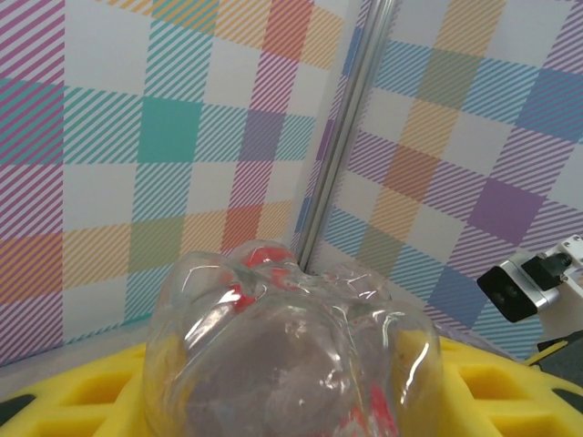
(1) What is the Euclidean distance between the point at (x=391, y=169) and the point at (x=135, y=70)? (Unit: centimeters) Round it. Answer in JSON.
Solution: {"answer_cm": 49}
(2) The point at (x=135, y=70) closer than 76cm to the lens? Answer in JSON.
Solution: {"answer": true}
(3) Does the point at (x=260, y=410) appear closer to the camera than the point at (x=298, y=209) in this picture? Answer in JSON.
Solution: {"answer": true}
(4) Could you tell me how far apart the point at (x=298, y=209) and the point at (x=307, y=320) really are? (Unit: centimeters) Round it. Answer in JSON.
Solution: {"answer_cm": 72}
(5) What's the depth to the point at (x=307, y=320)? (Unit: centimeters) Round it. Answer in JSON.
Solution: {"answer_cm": 7}
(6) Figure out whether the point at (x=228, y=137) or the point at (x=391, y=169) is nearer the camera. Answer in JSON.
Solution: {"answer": "point at (x=228, y=137)"}
